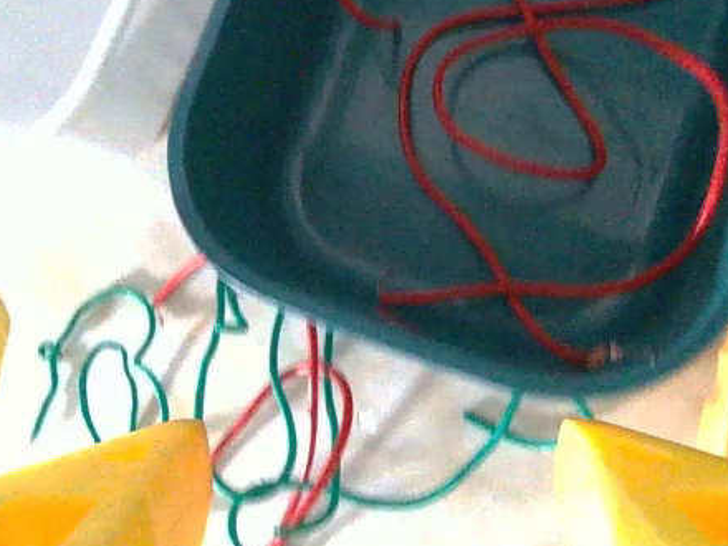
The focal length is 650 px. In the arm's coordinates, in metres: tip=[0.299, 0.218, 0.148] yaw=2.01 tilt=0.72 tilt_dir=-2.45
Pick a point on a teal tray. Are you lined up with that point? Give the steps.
Teal tray: pixel (296, 192)
Where the gripper would land, going straight down: (465, 401)
Error right in the image ≈ -0.060 m
Error up in the image ≈ 0.075 m
Image right, in the arm's axes = (cos(yaw), sin(yaw)) = (cos(2.01), sin(2.01)) = (-0.425, 0.905)
Image up, in the arm's axes = (-sin(yaw), cos(yaw)) = (-0.905, -0.425)
Move = error right × image right + error up × image up = -0.060 × (-0.425, 0.905) + 0.075 × (-0.905, -0.425) = (-0.042, -0.086) m
Goal = tip + move = (0.299, 0.218) + (-0.042, -0.086) = (0.257, 0.132) m
Length of the move = √((-0.042)² + (-0.086)²) = 0.096 m
Lined up (within 0.02 m)? 0.096 ≥ 0.02, so no
